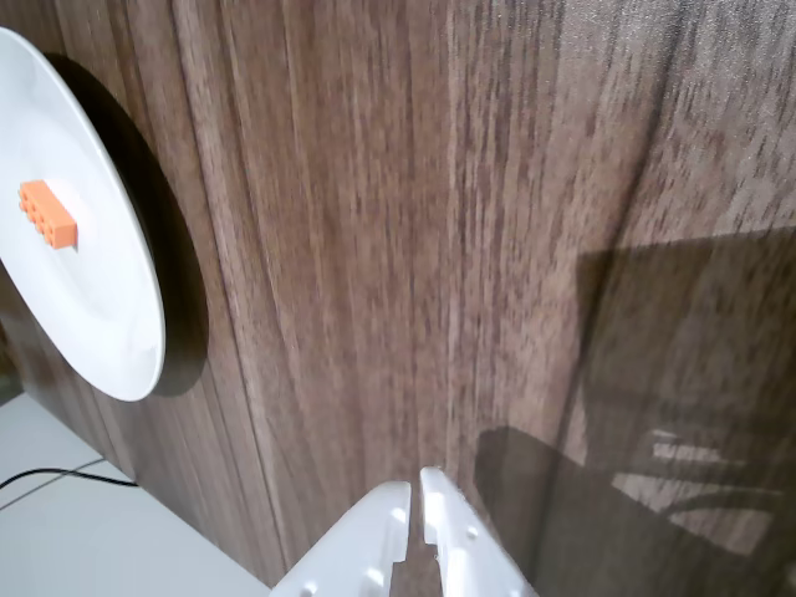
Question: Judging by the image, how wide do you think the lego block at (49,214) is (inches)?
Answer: 0.7 in.

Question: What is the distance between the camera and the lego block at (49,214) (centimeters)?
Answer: 21.3 cm.

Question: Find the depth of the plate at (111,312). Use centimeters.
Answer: 23.2 cm.

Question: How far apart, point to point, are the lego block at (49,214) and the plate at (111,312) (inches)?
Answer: 2.2 in.

